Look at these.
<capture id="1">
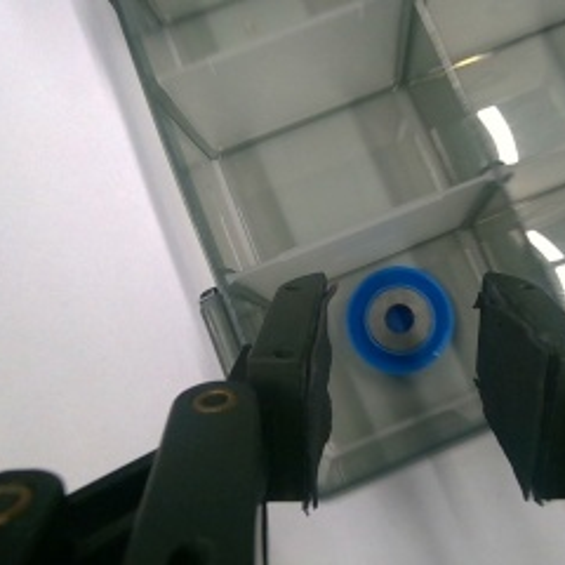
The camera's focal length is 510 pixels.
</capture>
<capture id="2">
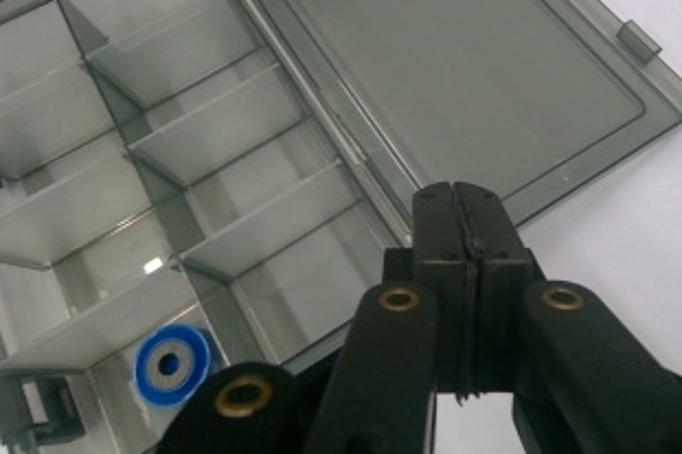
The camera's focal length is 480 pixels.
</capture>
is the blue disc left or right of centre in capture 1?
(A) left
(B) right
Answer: B
